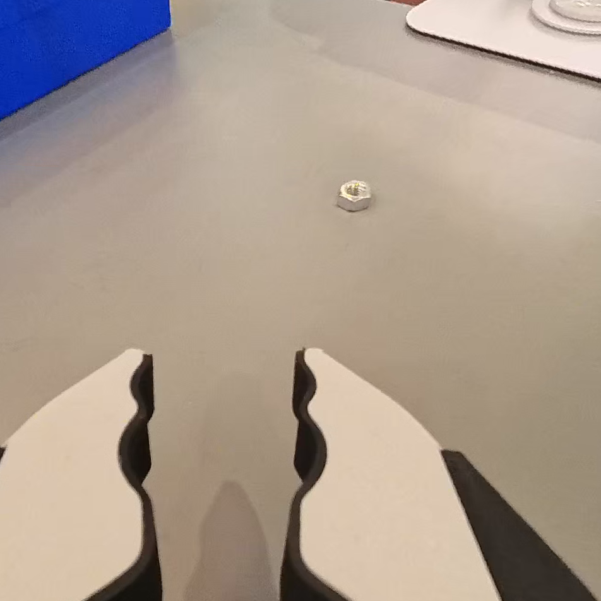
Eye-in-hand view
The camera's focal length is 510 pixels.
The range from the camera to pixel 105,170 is 13.0 inches.
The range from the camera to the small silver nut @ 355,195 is 11.9 inches.
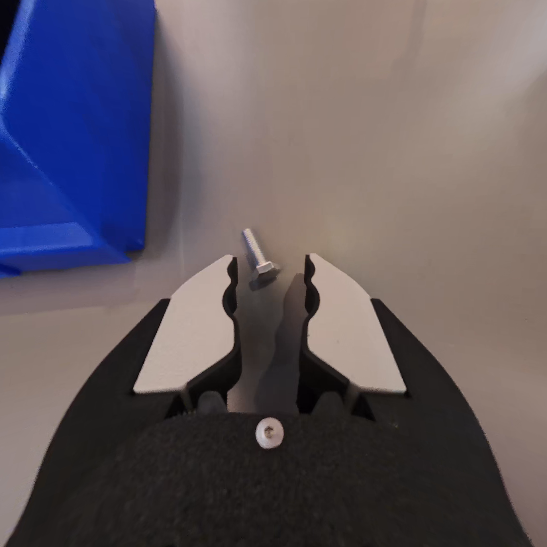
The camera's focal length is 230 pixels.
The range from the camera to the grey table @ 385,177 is 7.0 inches.
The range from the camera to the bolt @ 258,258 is 6.0 inches.
